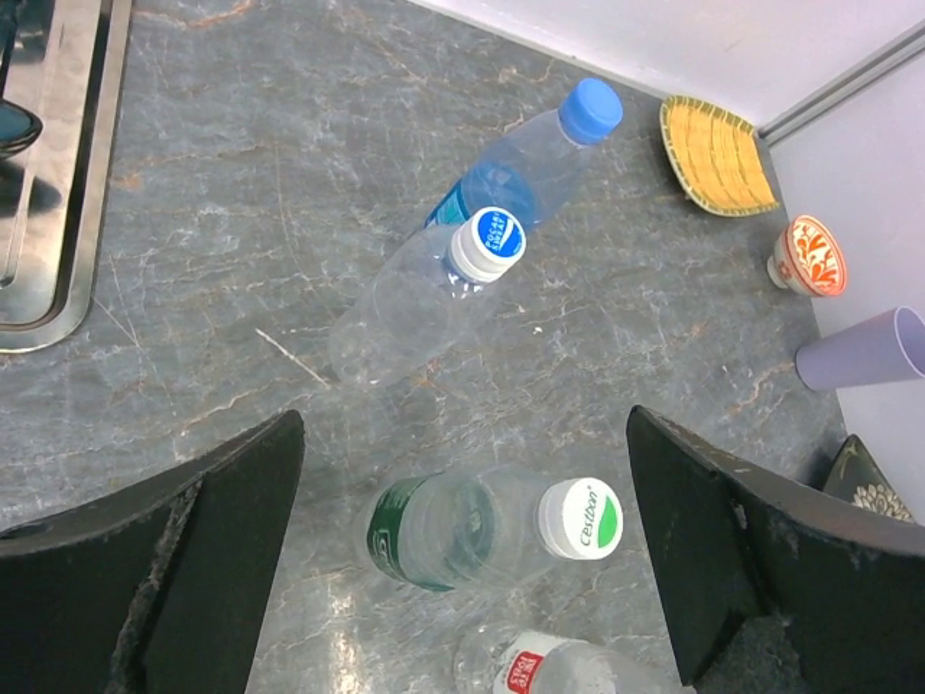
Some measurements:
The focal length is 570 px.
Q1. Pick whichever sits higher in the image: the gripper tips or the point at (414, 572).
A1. the gripper tips

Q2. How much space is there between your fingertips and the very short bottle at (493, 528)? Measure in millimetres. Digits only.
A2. 119

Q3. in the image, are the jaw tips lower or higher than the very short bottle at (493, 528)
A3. higher

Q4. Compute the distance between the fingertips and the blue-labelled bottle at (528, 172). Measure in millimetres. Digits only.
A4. 241

